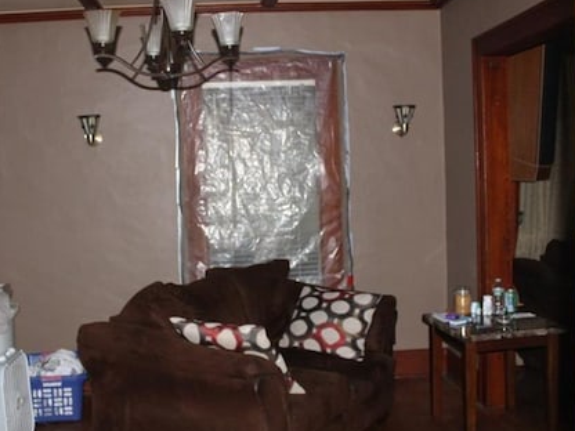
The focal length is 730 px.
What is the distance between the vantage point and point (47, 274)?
16.2ft

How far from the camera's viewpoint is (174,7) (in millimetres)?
2739

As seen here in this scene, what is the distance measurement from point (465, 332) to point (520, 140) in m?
1.51

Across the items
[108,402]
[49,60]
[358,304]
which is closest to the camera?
[108,402]

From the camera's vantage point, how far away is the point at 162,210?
4999 mm

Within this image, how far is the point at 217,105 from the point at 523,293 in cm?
256

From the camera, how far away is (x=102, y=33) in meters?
3.07

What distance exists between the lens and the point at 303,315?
13.9 ft

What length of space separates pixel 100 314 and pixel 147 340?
2.02 m

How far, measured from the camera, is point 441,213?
5240 mm

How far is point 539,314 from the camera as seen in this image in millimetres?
5125

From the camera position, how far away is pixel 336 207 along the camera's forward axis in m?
5.10

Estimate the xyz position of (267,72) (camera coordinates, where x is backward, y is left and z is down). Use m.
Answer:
(-5.01, 0.14, -0.97)

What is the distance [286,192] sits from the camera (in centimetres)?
506

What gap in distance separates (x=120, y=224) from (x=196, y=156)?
702 mm

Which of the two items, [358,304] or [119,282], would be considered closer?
[358,304]

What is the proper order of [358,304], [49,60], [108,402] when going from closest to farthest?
[108,402], [358,304], [49,60]

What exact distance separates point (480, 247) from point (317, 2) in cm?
192

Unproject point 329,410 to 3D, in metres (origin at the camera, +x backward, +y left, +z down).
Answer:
(-3.42, -0.20, 0.91)

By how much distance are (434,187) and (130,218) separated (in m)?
2.13

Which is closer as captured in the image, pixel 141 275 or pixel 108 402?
pixel 108 402

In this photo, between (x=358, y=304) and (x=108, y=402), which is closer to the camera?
(x=108, y=402)

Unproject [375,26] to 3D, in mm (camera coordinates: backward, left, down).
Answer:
(-5120, -598, -1294)
